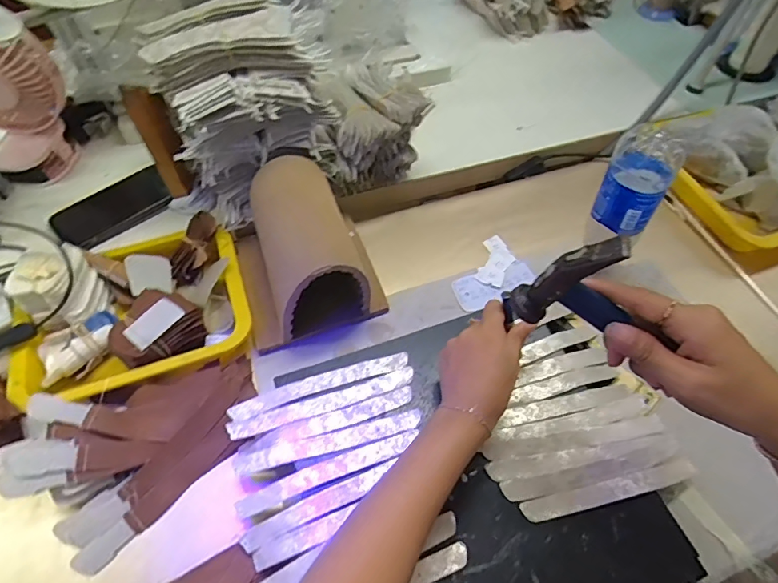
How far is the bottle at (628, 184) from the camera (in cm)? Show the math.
Endpoints: (653, 125), (585, 245)
True span: about 15.2 cm
Span in the image = sqrt((653 - 585)^2 + (245 - 125)^2) = 138 px
Focal length: about 470 px
Distance from the camera = focal length * true span / span in the image = 470 * 15.2 / 138 = 51.8 cm
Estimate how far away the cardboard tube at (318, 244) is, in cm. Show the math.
Endpoints: (269, 161), (324, 332)
True span: about 22.0 cm
Span in the image = sqrt((324 - 269)^2 + (332 - 161)^2) = 180 px
Distance from the camera = focal length * true span / span in the image = 470 * 22.0 / 180 = 57.4 cm
